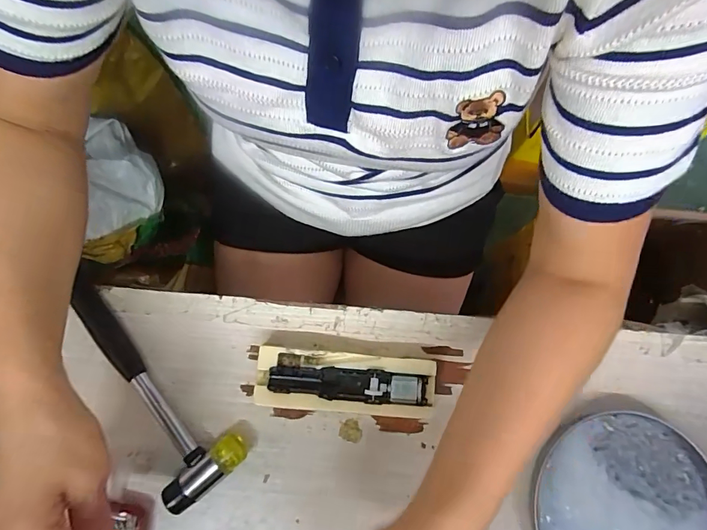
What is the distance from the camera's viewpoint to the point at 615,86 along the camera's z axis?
0.20m

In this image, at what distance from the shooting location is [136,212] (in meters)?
0.44

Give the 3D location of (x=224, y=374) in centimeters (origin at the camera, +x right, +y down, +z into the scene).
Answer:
(-10.4, 8.9, 35.5)

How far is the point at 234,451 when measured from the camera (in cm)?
32.7

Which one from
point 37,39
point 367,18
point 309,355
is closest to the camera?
point 367,18

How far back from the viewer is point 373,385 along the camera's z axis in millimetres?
332

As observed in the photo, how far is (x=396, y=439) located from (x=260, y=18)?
32.5 centimetres

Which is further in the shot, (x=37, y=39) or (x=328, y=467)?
(x=328, y=467)

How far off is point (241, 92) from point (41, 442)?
226 millimetres

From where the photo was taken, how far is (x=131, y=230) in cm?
42.5

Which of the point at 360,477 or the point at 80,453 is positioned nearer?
the point at 80,453

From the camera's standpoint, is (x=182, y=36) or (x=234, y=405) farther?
(x=234, y=405)

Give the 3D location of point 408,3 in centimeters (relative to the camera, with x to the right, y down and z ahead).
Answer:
(2.7, -12.9, 20.8)

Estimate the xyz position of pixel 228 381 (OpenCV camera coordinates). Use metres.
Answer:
(-0.101, 0.094, 0.354)

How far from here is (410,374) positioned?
33.3cm

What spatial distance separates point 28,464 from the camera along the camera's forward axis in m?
0.23

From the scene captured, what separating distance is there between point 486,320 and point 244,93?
255 millimetres

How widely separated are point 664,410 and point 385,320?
0.24 m

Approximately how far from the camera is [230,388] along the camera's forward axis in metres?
0.35

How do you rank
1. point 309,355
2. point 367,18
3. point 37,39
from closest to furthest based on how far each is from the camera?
point 367,18 < point 37,39 < point 309,355

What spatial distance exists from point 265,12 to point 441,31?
0.10m

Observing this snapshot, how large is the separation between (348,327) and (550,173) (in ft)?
0.65

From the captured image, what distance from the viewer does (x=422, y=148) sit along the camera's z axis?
0.906 ft
